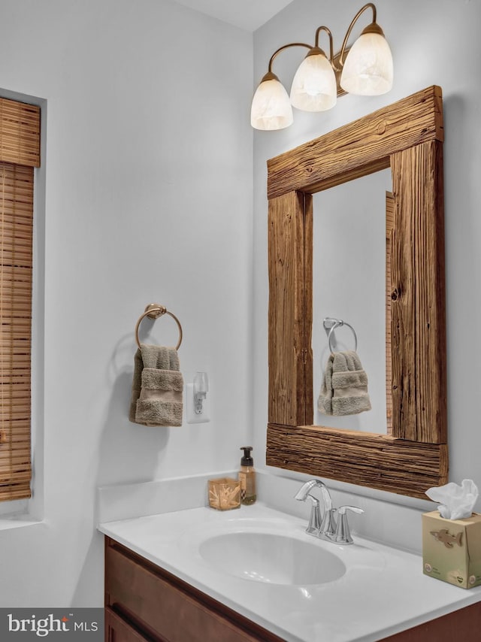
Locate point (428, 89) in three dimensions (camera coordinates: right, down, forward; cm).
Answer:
(47, -58, 146)

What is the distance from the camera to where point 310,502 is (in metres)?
1.79

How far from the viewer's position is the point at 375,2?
1665 millimetres

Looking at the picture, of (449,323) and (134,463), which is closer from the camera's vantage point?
(449,323)

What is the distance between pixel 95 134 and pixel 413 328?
3.67 ft

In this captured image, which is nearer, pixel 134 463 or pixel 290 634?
pixel 290 634

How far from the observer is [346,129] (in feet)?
5.57

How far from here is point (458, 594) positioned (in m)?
1.22

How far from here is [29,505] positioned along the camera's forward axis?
1.74 m

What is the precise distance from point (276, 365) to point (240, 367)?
0.20 meters

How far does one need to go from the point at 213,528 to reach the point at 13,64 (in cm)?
145

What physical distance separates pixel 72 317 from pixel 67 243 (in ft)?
0.73

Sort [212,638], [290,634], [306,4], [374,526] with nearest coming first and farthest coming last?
1. [290,634]
2. [212,638]
3. [374,526]
4. [306,4]

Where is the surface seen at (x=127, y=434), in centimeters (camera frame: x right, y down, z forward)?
(-35, 35, 183)

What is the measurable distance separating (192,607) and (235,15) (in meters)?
1.87

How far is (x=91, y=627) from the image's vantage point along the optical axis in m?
1.71

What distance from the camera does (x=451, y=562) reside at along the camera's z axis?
4.18ft

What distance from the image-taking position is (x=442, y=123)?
1458 mm

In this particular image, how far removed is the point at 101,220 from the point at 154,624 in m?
1.14

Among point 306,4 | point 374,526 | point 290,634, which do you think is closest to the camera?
point 290,634

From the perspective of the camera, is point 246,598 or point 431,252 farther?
point 431,252

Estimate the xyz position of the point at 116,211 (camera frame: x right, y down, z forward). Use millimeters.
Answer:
(-391, -343, 1838)

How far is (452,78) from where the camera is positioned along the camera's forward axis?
144 cm
